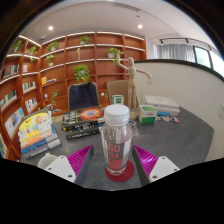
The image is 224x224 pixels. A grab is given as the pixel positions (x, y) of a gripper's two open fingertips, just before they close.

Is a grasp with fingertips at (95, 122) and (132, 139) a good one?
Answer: Yes

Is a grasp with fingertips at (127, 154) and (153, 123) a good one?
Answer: No

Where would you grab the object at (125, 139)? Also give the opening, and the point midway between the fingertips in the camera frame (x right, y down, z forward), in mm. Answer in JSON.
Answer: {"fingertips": [[96, 127], [136, 127]], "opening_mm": 64, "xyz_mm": [7, 26, 136]}

